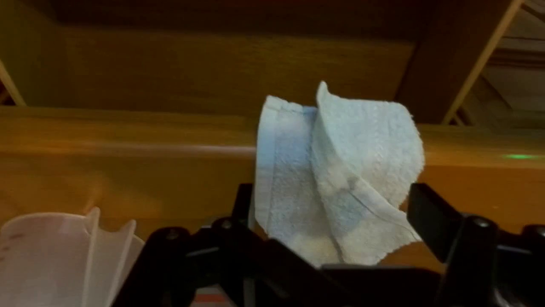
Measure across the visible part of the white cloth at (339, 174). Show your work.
True size ~ 12.4 cm
Edge pixels: (256, 170), (416, 178)
Size in the image = sqrt((416 - 256)**2 + (178 - 170)**2) = 160 px
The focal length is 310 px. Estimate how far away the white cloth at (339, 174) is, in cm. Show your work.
Depth = focal length * true size / size in the image = 310 * 12.4 / 160 = 24.0 cm
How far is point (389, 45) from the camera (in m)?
0.429
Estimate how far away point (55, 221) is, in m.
0.251
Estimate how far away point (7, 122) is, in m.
0.219
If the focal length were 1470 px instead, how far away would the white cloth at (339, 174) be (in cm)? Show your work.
Depth = focal length * true size / size in the image = 1470 * 12.4 / 160 = 113.9 cm
